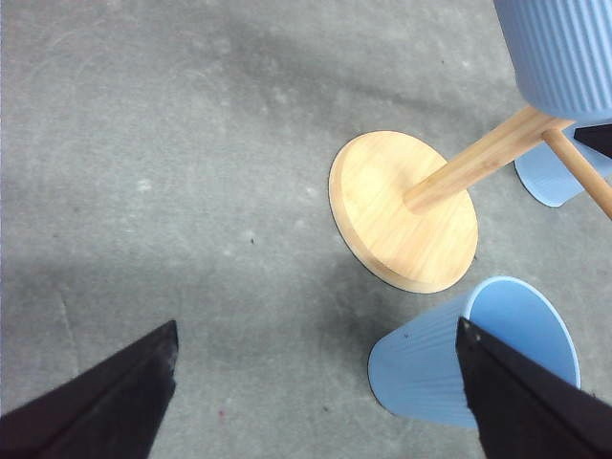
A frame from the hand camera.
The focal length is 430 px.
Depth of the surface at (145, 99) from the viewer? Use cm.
It's 31.5 cm away.
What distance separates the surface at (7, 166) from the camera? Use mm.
I'd estimate 256 mm.
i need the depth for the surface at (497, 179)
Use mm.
Approximately 472 mm.
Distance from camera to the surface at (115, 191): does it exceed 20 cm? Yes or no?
yes
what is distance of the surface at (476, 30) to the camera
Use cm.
58.1 cm or so.
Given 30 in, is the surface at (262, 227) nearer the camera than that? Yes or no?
yes
